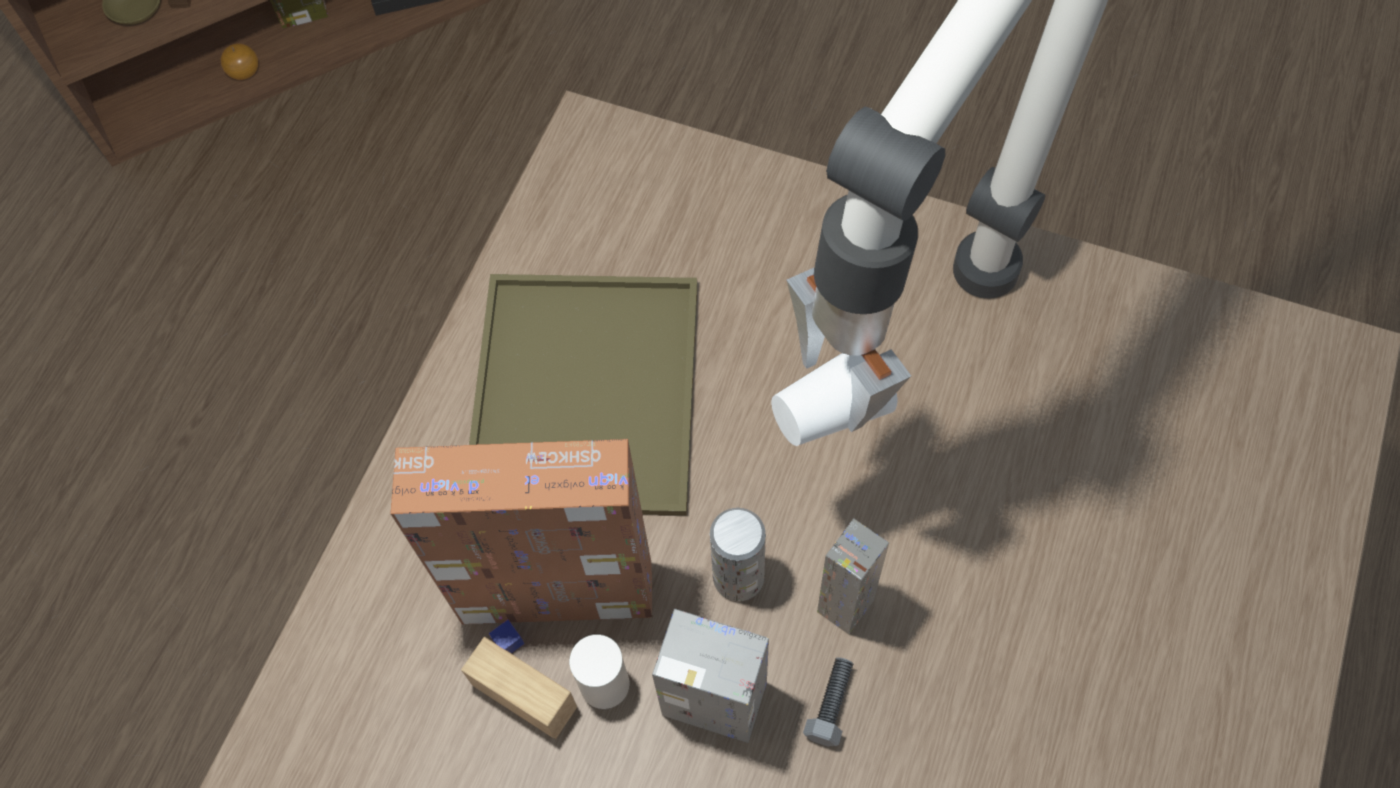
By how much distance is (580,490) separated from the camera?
1.124 m

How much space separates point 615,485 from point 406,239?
1489 millimetres

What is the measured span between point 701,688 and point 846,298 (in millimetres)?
387

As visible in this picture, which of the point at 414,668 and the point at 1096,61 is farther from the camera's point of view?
the point at 1096,61

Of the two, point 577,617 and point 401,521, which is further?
point 577,617

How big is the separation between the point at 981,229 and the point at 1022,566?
1.184 feet

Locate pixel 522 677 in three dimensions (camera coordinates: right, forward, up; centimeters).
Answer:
(-17.0, 131.3, -27.2)

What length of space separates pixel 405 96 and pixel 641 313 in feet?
4.235

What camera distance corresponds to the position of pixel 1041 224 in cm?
246.6

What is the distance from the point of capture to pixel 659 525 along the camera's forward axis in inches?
56.73

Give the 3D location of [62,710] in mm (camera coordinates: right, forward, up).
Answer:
(-991, 2130, -492)

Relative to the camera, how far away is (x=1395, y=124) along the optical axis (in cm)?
253.8

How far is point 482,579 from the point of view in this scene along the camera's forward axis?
1.275 metres

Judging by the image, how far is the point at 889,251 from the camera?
1.002 meters

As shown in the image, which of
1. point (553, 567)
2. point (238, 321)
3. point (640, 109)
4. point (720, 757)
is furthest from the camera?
point (640, 109)

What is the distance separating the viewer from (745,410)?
4.911ft

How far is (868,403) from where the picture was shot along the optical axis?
1.113m
